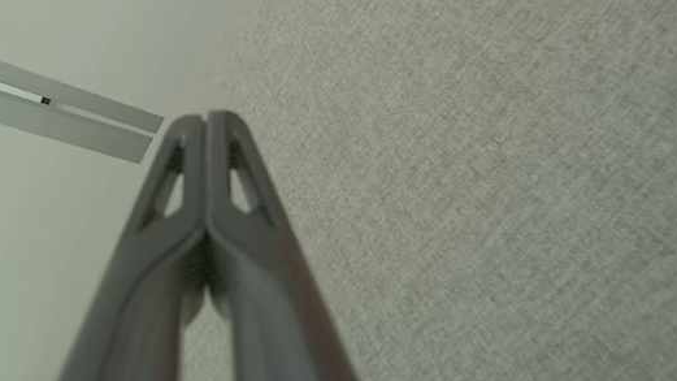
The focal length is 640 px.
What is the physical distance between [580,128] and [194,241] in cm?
14.3

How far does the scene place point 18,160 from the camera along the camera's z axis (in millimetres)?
759

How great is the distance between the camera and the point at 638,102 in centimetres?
18.4

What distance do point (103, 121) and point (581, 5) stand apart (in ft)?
2.210

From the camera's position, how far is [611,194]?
7.24 inches

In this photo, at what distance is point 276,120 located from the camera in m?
0.322

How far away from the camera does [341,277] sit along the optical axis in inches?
9.86

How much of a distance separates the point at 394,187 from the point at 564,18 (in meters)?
0.078

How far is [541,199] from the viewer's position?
0.198m

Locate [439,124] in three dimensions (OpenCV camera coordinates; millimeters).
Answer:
(34, -23, 234)

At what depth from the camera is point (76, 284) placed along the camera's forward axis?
35.94 inches

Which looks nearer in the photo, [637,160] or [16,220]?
[637,160]

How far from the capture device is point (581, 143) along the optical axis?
0.632ft

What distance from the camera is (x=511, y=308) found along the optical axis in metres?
0.197

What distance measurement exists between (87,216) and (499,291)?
0.748 metres

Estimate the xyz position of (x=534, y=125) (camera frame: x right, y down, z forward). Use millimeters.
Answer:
(56, -20, 205)

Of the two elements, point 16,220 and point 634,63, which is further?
point 16,220

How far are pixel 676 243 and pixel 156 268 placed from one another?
0.442ft

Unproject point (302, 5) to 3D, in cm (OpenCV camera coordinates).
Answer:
(-1.8, -9.8, 34.1)

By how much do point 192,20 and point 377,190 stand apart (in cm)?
53.8
